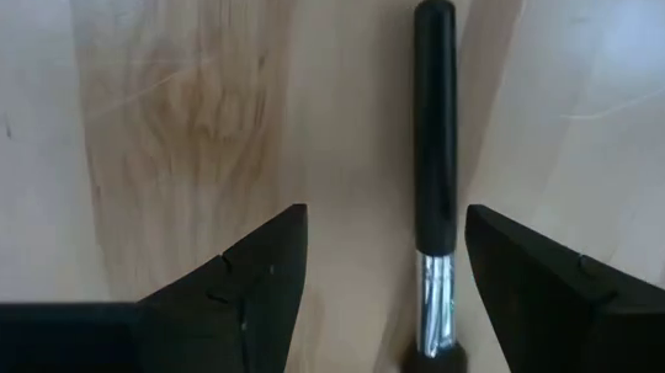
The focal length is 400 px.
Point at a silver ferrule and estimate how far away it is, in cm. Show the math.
Pixel: (434, 266)
Edge pixels: (418, 304), (454, 305)
Size in the image = sqrt((454 - 418)**2 + (305 - 304)**2) = 36 px
True size ~ 1.2 cm
Distance from the camera = focal length * true size / size in the image = 400 * 1.2 / 36 = 13.3 cm
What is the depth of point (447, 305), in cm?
13.3
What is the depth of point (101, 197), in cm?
10.2
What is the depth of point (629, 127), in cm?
13.2
